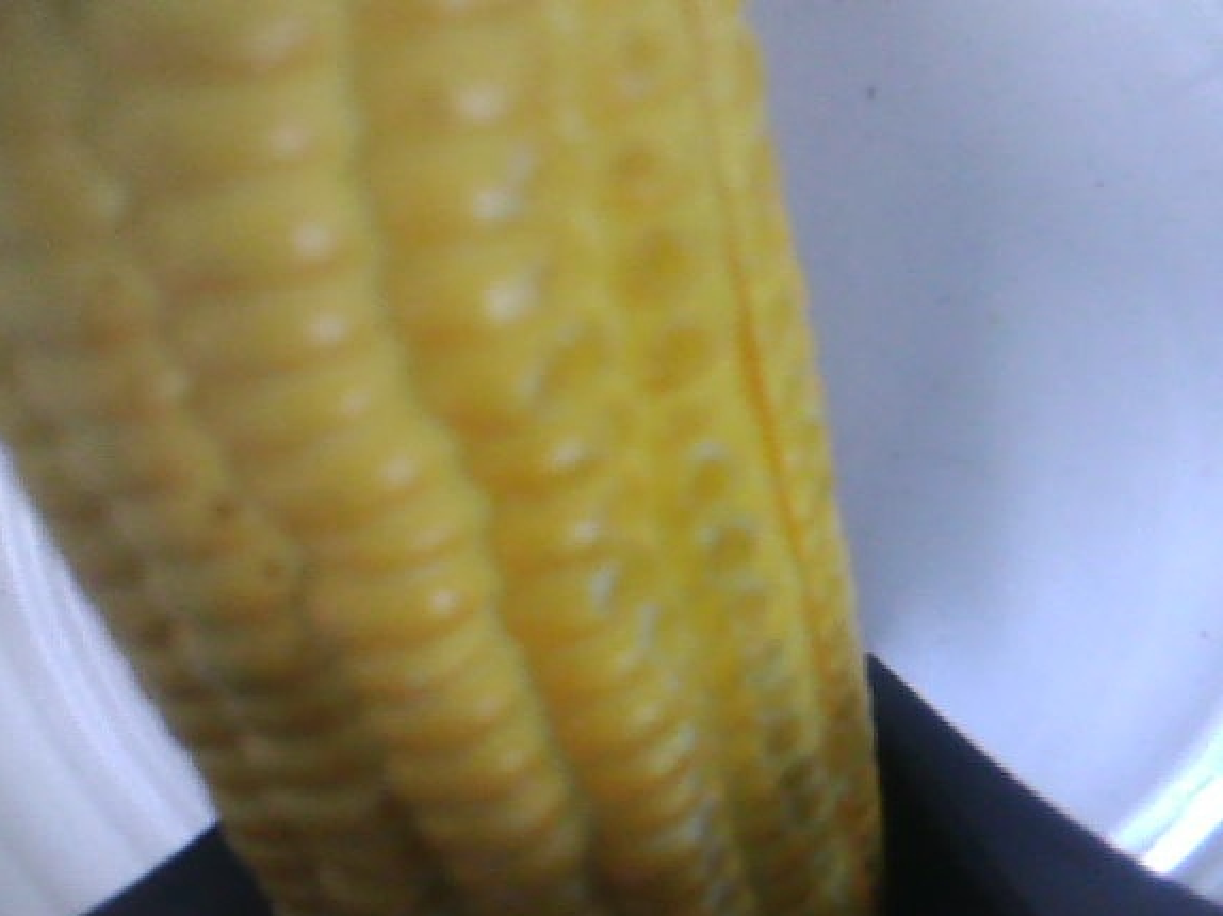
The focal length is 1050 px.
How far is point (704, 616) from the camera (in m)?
0.066
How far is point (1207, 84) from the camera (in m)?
0.106
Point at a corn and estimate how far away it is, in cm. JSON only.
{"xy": [493, 533], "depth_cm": 5.7}
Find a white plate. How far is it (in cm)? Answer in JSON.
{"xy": [1070, 382], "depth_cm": 11.5}
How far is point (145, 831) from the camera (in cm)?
14.3
